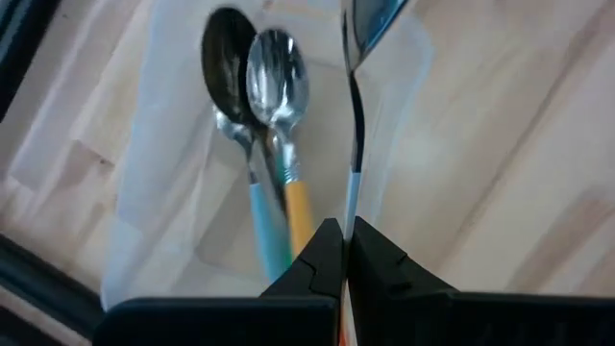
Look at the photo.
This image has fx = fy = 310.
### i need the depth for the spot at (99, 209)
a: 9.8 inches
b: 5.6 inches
a: 9.8 inches

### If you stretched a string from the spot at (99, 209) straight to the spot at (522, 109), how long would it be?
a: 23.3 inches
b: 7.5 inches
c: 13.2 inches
c: 13.2 inches

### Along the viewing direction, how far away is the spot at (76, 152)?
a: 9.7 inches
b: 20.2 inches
a: 9.7 inches

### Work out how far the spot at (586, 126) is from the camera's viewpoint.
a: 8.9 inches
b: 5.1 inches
a: 8.9 inches

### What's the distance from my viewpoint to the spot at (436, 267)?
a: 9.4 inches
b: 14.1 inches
a: 9.4 inches

